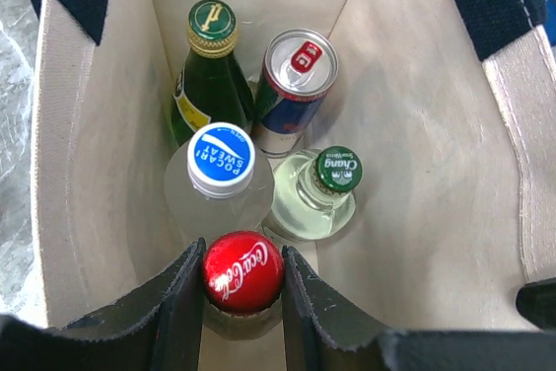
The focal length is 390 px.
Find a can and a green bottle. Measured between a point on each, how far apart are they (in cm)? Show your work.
Can: at (299, 71), depth ≈ 26.5 cm
Green bottle: at (211, 93), depth ≈ 25.0 cm
Offset across the image ≈ 6.1 cm
Depth offset = 26.5 - 25.0 = 1.5 cm
Straight-line distance = sqrt(offset across the image^2 + depth offset^2) = sqrt(6.1^2 + 1.5^2) = 6.3 cm
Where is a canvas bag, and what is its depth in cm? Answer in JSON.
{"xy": [463, 140], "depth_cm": 18.0}
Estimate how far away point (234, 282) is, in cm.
11.2
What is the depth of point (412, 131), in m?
0.216
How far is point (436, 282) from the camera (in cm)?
19.6
